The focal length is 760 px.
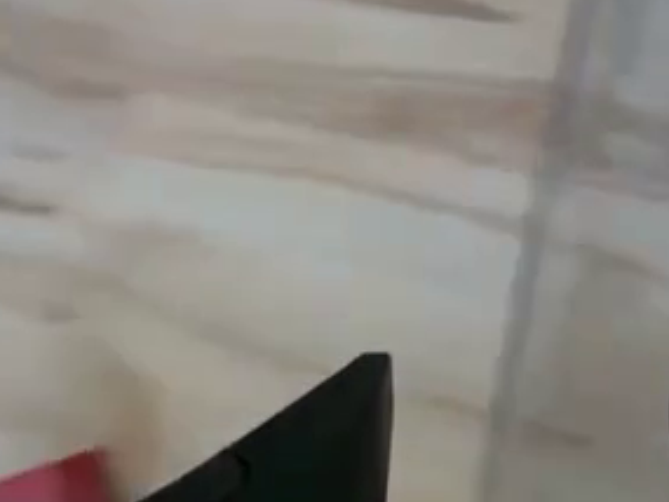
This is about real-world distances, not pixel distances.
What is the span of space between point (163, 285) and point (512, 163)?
0.422ft

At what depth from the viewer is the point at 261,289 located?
0.267m

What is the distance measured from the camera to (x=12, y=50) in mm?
303

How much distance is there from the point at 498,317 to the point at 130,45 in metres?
0.163

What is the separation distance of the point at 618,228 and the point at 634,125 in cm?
3.3

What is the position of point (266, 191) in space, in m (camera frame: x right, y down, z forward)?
(-0.022, -0.020, 0.268)

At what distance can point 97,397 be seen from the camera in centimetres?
28.5

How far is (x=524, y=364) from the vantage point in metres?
0.237

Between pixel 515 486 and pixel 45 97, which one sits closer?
pixel 515 486

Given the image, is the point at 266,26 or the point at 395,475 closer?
the point at 395,475

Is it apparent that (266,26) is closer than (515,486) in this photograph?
No

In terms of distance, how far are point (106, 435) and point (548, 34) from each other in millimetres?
205

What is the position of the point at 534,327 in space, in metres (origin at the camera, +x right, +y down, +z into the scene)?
(0.064, 0.024, 0.236)

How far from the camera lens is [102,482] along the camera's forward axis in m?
0.277

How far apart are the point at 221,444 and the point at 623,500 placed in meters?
0.135

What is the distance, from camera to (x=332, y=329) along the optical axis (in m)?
0.258

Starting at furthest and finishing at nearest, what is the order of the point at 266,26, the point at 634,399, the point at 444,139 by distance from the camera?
the point at 266,26, the point at 444,139, the point at 634,399

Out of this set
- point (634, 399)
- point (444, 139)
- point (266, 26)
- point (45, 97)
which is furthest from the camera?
point (45, 97)

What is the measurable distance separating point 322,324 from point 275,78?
86 millimetres

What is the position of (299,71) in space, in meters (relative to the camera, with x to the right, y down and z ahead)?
(-0.011, -0.061, 0.266)

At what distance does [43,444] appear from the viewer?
291 millimetres

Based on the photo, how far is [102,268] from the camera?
0.287 meters

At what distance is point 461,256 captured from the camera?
245mm
